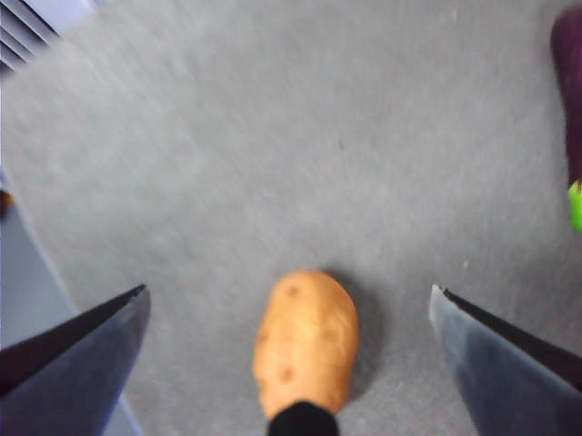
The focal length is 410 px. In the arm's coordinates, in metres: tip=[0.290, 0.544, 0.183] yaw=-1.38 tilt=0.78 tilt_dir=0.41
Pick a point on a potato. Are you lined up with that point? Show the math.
Potato: at (306, 343)
Going straight down, the gripper lands at: (335, 332)
Error right in the image ≈ -0.014 m
Error up in the image ≈ -0.006 m
Image right, in the arm's axes = (cos(yaw), sin(yaw)) = (cos(-1.38), sin(-1.38)) = (0.190, -0.982)
Image up, in the arm's axes = (-sin(yaw), cos(yaw)) = (0.982, 0.190)
Move = error right × image right + error up × image up = -0.014 × (0.190, -0.982) + (-0.006) × (0.982, 0.190) = (-0.009, 0.013) m
Target = tip + move = (0.290, 0.544) + (-0.009, 0.013) = (0.281, 0.557) m
Length of the move = √((-0.009)² + 0.013²) = 0.016 m
Lined up (within 0.02 m)? 0.016 < 0.02, so yes
